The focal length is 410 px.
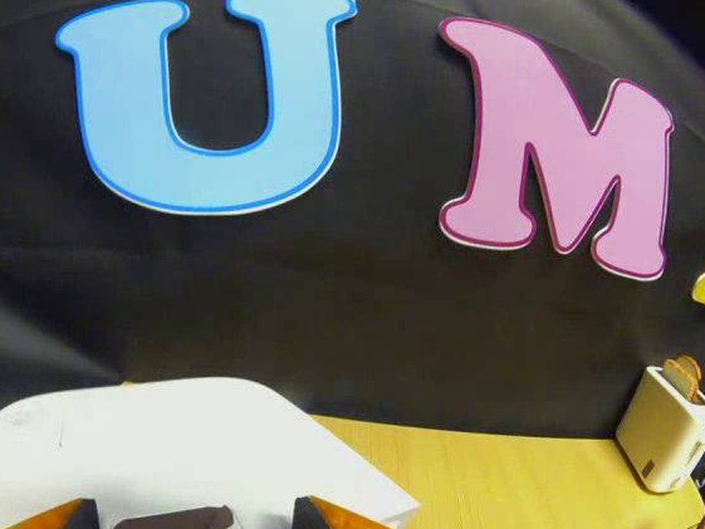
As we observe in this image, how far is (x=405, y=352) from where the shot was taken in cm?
51.0

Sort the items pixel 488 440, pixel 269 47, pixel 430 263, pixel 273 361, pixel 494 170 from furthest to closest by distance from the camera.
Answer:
pixel 488 440 → pixel 273 361 → pixel 430 263 → pixel 494 170 → pixel 269 47

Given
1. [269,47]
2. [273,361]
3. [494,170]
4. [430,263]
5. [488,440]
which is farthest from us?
[488,440]

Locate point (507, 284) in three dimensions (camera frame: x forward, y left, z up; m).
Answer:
(0.471, -0.193, -0.017)

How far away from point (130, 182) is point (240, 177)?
0.123 meters

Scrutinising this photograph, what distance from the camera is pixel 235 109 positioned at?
1.238ft

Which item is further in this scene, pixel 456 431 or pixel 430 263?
pixel 456 431

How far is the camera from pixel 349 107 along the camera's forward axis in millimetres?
387

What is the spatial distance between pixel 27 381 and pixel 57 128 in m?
0.482

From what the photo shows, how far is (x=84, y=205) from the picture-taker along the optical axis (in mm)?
396

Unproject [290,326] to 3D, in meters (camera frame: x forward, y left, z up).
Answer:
(0.488, 0.076, -0.086)

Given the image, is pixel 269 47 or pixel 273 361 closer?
pixel 269 47

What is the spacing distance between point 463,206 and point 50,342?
0.627 metres

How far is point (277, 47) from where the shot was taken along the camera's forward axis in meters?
0.357

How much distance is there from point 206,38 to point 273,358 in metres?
0.451

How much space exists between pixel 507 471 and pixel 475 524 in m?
0.137

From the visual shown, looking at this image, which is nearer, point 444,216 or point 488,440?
point 444,216

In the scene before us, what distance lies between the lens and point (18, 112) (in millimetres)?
340

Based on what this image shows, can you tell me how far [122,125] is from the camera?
363 mm

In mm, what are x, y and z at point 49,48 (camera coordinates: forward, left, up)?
(319, 304, 326)

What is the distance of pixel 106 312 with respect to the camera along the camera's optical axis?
0.467 metres

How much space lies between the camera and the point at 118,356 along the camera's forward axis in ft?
1.645

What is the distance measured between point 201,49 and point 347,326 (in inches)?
15.52
